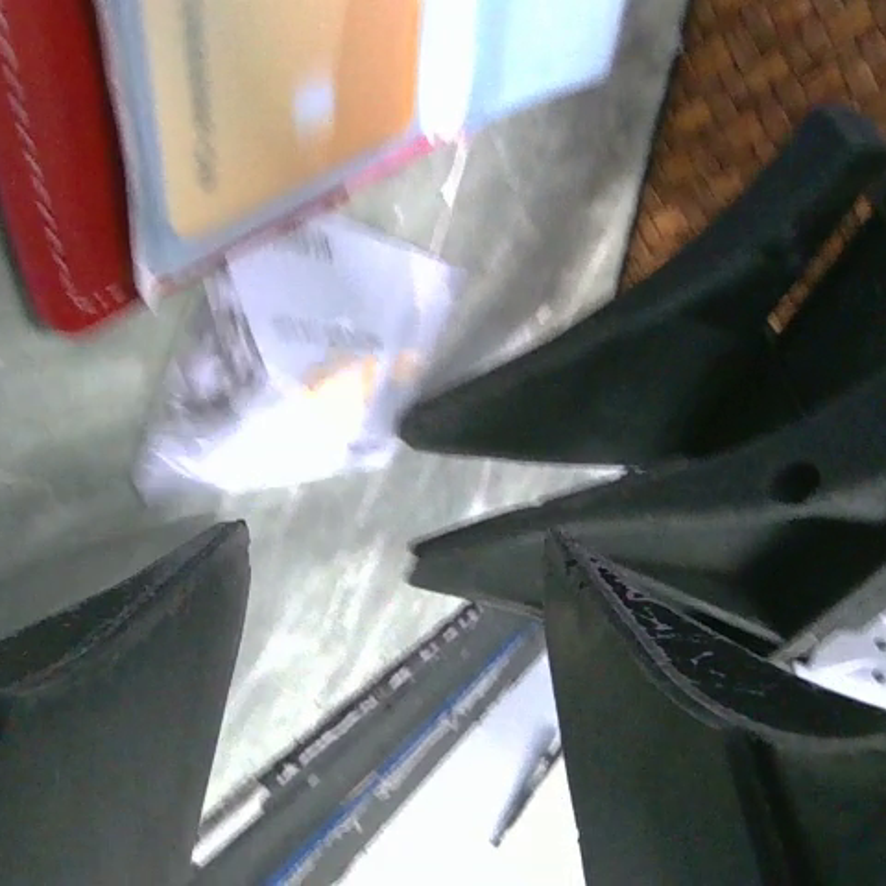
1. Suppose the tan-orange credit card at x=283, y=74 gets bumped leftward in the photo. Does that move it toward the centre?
no
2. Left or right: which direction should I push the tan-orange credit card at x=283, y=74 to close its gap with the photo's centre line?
right
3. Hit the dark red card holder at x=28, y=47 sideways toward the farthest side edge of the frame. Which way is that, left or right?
right
